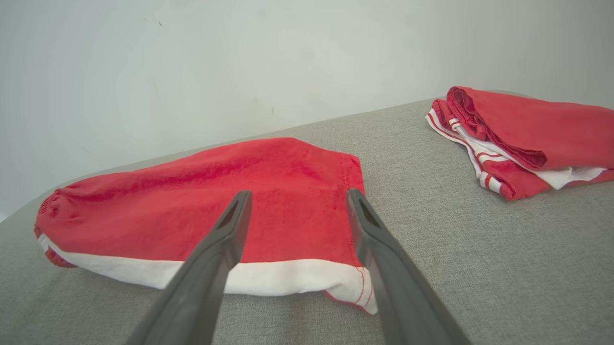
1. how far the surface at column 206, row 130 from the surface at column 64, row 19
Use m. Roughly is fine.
~0.40 m.
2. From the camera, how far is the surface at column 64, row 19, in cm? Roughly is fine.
~51 cm.
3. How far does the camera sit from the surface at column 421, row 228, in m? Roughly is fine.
~0.20 m.
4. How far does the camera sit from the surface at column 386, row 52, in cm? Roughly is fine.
~55 cm.
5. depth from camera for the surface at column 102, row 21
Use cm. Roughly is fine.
~52 cm.
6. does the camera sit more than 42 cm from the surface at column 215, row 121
Yes.
